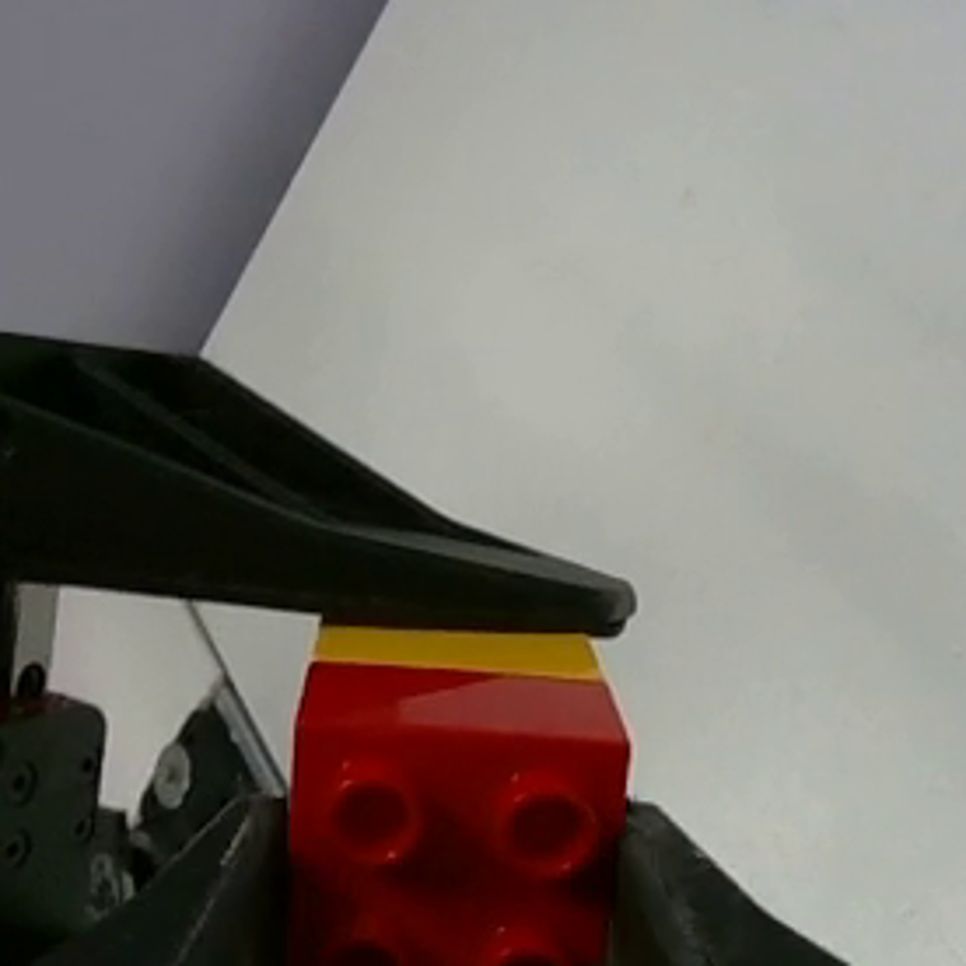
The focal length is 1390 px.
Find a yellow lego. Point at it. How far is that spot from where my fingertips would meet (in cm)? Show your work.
Where the fingertips would meet: at (446, 828), depth: about 14.9 cm
Yellow lego: at (414, 649), depth: about 15.4 cm
Ahead = object depth - fingertip depth = 15.4 - 14.9 = 0.5 cm
Right of the fingertips: about -0.4 cm
Down from the fingertips: about -1.9 cm
Straight-line distance = sqrt(ahead^2 + right^2 + down^2) = sqrt(0.5^2 + (-0.4)^2 + (-1.9)^2) = 2.0 cm
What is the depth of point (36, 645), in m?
0.204
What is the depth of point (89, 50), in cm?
61.3
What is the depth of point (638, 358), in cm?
47.4
